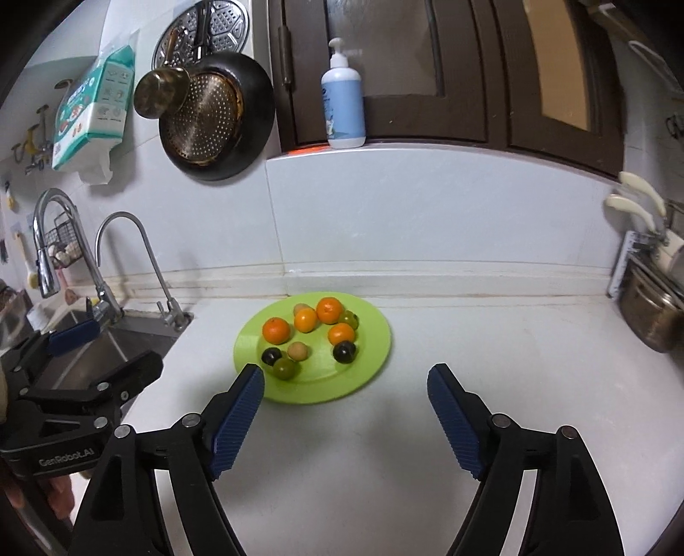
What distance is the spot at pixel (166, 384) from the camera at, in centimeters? 31.6cm.
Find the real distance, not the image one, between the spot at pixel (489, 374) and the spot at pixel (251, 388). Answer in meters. 0.304m.
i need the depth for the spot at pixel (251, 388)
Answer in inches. 4.0in.
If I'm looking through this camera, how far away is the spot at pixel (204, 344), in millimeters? 390mm.
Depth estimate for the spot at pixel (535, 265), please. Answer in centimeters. 39.7cm.
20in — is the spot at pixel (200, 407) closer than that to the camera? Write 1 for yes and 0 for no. 1
